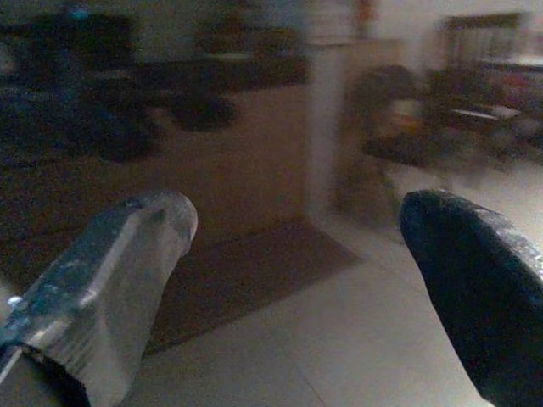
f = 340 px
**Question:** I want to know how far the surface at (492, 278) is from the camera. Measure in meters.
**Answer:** 0.063m.

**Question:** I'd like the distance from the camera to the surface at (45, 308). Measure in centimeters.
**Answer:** 5.4cm.

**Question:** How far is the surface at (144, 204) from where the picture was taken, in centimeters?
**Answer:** 7.8cm.

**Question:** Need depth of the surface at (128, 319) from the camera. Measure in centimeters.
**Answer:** 6.4cm.

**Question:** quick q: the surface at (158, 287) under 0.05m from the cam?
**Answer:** No.

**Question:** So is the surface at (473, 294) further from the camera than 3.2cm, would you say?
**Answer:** Yes.

